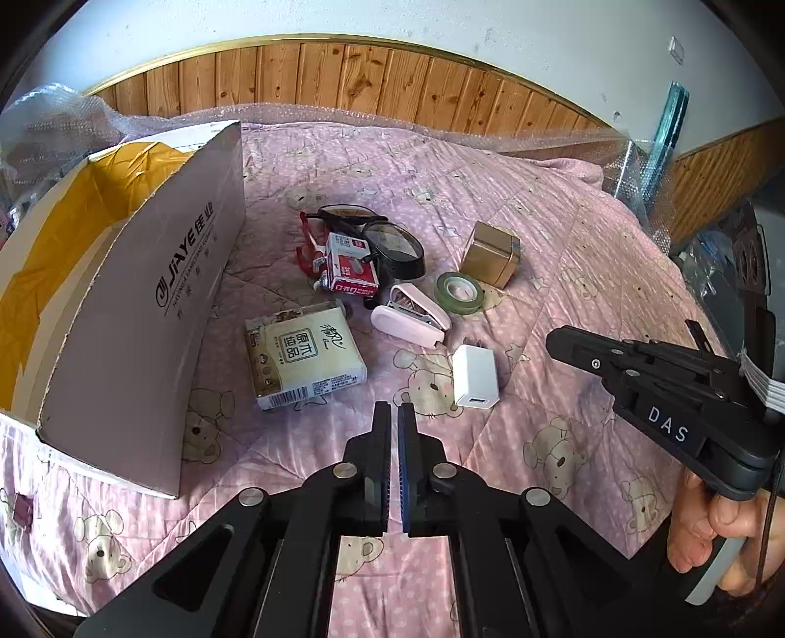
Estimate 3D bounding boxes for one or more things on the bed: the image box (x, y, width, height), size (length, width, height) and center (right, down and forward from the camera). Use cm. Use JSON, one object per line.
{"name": "white power adapter", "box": [452, 345, 47, 64], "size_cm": [4.6, 3.2, 1.6], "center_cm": [6.2, 4.4, 22.0]}
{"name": "pink stapler", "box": [371, 283, 80, 65], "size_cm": [5.9, 3.9, 2.1], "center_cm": [1.6, -0.2, 24.5]}

